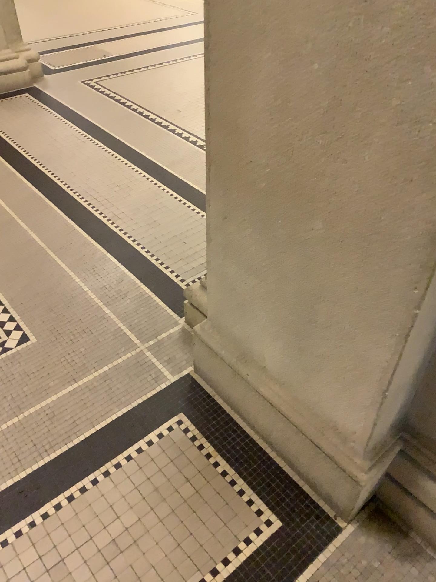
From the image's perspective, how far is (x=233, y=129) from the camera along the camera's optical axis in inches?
42.7

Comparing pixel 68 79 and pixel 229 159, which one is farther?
pixel 68 79

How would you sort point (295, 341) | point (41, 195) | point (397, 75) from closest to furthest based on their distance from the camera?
point (397, 75)
point (295, 341)
point (41, 195)

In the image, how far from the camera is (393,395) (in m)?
1.13

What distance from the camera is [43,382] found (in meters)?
1.73

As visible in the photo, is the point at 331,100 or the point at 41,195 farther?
the point at 41,195

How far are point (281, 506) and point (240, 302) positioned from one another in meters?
0.61

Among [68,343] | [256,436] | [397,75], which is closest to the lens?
[397,75]

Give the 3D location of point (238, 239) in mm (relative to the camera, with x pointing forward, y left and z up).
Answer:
(1260, -56, 120)

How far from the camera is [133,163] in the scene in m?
3.04

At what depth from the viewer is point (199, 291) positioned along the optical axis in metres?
1.83

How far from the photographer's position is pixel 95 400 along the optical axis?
66.1 inches

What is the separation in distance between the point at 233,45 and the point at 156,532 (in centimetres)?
124

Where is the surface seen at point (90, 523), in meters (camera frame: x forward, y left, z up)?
(1.36, 0.35, -0.67)

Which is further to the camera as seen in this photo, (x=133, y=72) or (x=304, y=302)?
(x=133, y=72)

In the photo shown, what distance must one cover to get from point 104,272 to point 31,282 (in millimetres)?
320

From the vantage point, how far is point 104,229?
248 centimetres

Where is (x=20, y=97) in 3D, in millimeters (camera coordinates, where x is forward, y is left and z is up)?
(3922, 1598, 1519)

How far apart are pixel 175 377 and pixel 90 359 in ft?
1.08

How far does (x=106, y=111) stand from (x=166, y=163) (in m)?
1.02

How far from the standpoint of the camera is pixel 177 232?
8.07 ft

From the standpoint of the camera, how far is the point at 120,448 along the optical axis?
1537 millimetres

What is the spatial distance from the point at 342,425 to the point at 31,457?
0.96m
